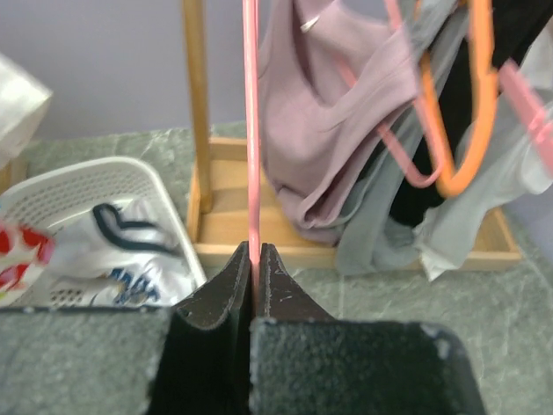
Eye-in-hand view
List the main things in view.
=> Basket, hangers, clothes, wooden rack, gripper
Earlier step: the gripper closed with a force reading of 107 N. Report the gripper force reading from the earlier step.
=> The gripper force reading was 107 N.
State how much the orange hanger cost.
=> Can't tell from the photo
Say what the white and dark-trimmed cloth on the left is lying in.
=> The white basket
Tell me how far into the scene the point at 231,185 sits, measured from the camera. I need it in mm. Roughly is fine.
=> ~651 millimeters
The basket at 73,177 is how far from the camera in mm? Roughly is fine.
=> ~534 millimeters
